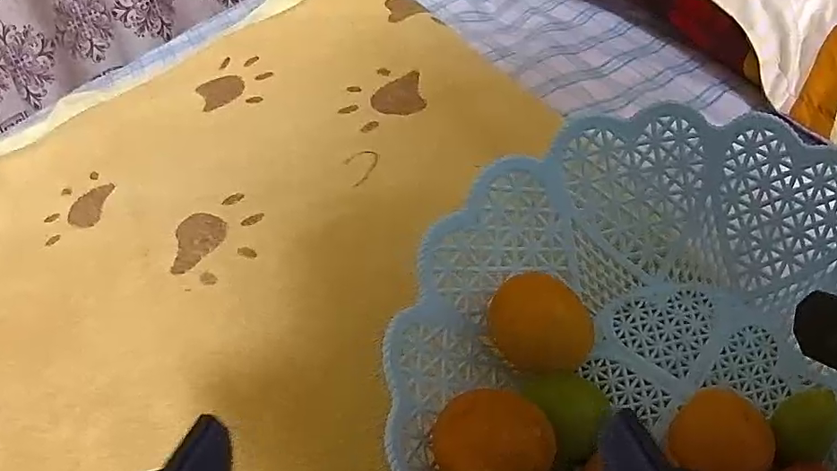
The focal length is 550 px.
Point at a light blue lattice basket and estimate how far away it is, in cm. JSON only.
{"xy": [688, 234], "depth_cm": 22.2}
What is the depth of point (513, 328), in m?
0.196
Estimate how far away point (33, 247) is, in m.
0.311
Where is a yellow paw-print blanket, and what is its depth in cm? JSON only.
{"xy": [205, 234], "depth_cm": 29.0}
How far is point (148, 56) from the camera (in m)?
0.467
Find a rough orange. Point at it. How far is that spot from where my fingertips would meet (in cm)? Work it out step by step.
Where the fingertips would meet: pixel (416, 415), depth ≈ 13.1 cm
Rough orange: pixel (494, 445), depth ≈ 15.8 cm
Forward = object depth − fingertip depth = 15.8 − 13.1 = 2.7 cm
Right of the fingertips ≈ 2.3 cm
Down from the fingertips ≈ 1.7 cm
Straight-line distance = √(forward² + right² + down²) = √(2.7² + 2.3² + 1.7²) = 3.9 cm
